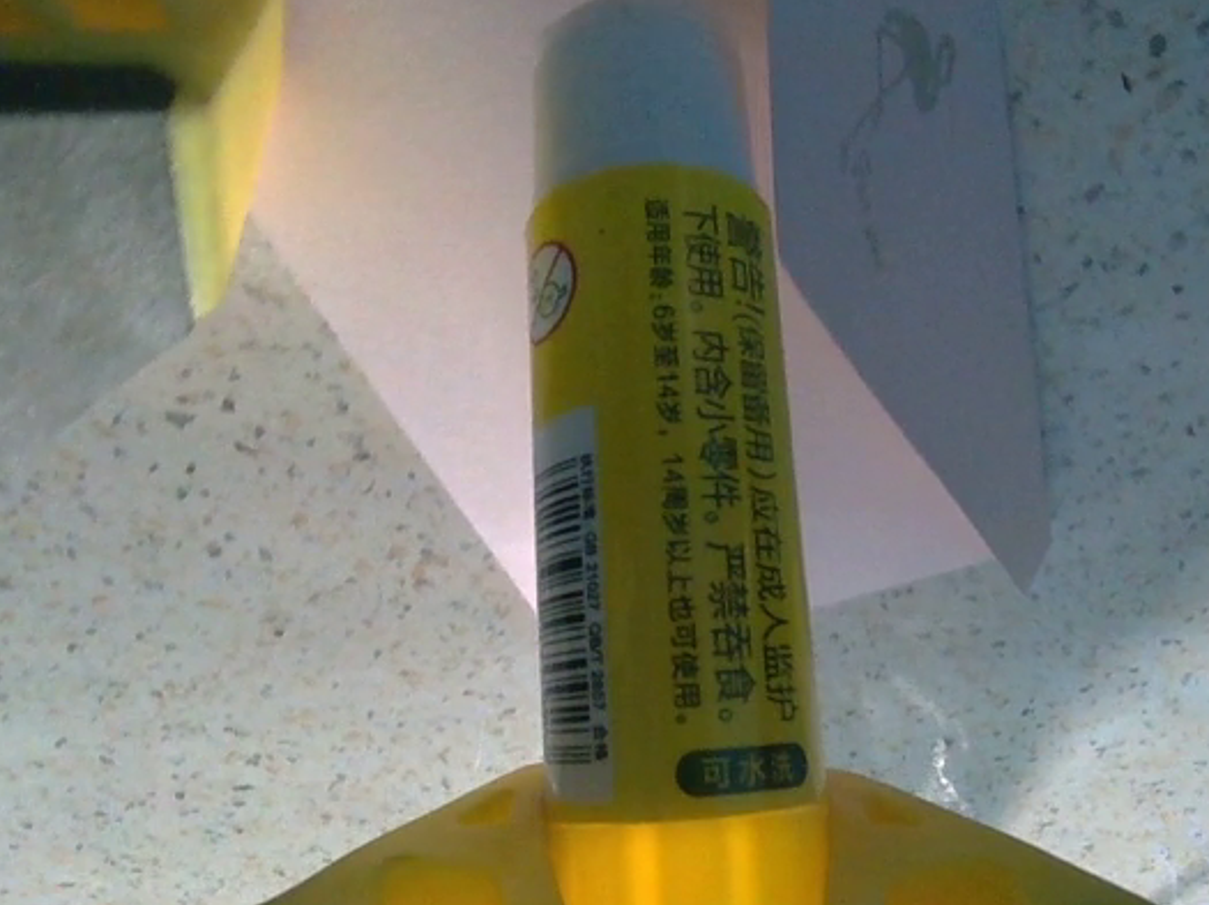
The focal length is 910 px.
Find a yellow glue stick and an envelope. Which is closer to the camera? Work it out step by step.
Yellow glue stick: at (673, 611), depth: about 7.2 cm
Envelope: at (397, 180), depth: about 13.2 cm
Compare the depths: 7.2 < 13.2
Answer: yellow glue stick
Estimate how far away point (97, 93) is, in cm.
7.6
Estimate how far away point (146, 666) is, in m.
0.21
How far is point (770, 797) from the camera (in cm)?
7.2
